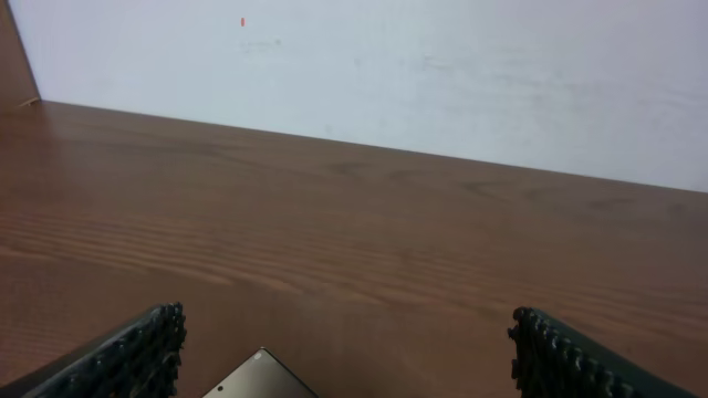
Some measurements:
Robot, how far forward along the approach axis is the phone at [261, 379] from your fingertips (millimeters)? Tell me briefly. Looks like 95 mm.
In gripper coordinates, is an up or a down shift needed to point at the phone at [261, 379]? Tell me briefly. Move down.
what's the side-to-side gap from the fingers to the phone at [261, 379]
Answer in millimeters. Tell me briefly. 65 mm left to line up with the phone at [261, 379].
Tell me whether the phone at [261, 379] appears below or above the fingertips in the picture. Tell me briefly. In the picture, the phone at [261, 379] is below the fingertips.
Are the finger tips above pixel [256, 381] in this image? Yes.
